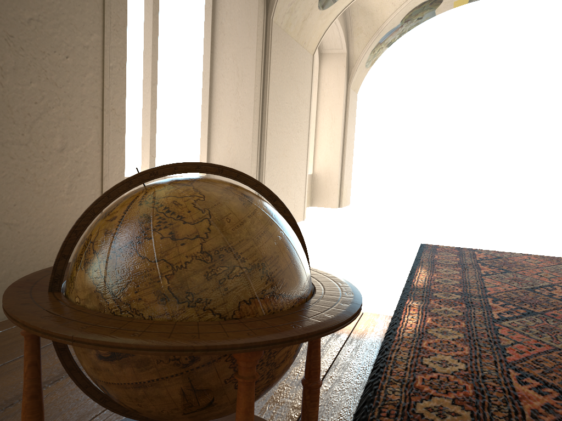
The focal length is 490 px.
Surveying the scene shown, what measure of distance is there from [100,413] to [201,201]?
1808 mm

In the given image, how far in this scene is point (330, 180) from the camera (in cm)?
1681

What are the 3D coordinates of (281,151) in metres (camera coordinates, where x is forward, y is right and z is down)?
(10.55, 0.01, -1.49)

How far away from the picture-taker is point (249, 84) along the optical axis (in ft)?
29.9

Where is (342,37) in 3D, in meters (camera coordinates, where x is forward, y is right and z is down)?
(15.73, 1.98, -5.91)

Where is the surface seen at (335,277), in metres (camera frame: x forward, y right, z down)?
(2.07, 0.23, 0.24)

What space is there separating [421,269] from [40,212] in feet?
16.6

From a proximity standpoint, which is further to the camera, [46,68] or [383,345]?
[46,68]

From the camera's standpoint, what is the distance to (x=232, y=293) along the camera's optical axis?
1465 mm

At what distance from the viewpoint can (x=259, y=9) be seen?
8963 mm

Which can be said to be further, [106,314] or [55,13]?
[55,13]

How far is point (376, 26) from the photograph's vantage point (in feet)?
51.0

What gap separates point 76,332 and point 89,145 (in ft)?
13.3

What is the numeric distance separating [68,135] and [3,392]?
2.56 m

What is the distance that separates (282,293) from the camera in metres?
1.58

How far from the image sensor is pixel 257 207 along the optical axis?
66.6 inches

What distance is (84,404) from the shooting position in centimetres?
283

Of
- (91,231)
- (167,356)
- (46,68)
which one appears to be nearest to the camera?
(167,356)

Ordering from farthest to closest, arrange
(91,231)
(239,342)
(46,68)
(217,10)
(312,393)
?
(217,10), (46,68), (312,393), (91,231), (239,342)

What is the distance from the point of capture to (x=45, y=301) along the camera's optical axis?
1.53 meters

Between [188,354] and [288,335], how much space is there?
11.0 inches

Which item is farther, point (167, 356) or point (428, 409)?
point (428, 409)

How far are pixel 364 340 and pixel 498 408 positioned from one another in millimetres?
1304
